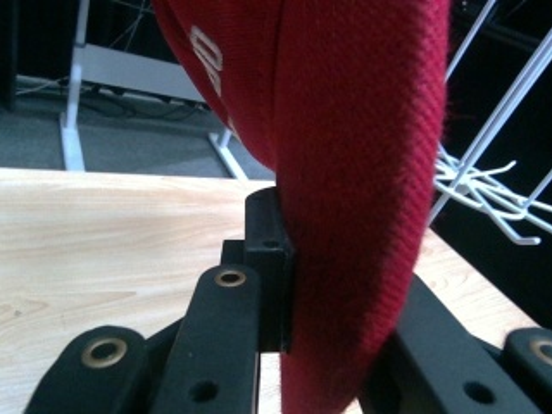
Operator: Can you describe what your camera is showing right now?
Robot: My black gripper is in front of a red fabric item with pale lettering, above a light wooden surface, with metal legs and a white rack in the background.
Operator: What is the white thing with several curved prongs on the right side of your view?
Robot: It looks like a rack or stand with white hooks.
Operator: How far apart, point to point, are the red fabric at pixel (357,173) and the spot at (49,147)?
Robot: Approx. 1.67 meters.
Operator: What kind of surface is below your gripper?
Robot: It is a light-coloured tabletop with a wood grain.
